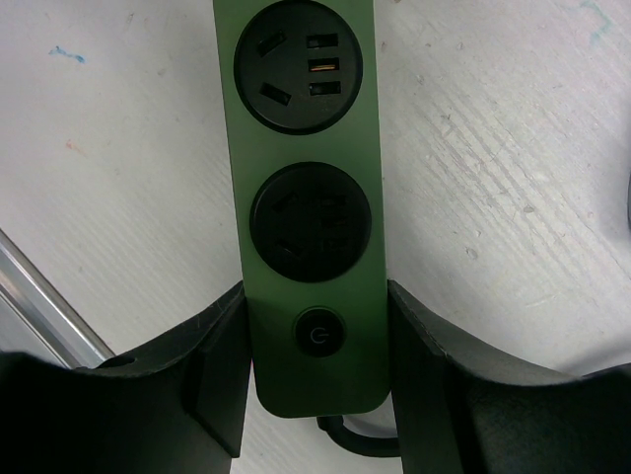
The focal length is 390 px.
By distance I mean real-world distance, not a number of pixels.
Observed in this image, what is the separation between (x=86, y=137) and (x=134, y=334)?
87mm

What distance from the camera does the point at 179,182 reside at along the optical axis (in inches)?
6.21

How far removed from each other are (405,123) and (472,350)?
3.46 inches

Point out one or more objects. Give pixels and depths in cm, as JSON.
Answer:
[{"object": "green power strip", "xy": [308, 211], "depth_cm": 11.5}]

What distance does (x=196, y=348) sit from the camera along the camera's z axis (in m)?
0.08

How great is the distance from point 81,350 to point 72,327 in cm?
1.1

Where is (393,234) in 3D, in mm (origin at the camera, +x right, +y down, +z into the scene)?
(27, -3, 147)

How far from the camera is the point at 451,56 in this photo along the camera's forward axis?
0.13m

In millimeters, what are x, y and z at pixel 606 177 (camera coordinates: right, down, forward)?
(98, -23, 132)

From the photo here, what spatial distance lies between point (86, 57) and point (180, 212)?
0.241 ft

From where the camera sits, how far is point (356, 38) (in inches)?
4.25

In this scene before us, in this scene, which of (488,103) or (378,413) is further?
(378,413)

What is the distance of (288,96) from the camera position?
0.11 m

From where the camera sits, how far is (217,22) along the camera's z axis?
0.11m

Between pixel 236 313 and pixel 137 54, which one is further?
pixel 137 54

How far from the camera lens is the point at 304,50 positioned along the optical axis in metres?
0.11

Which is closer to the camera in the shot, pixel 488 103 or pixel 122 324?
pixel 488 103

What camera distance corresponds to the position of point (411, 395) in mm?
103
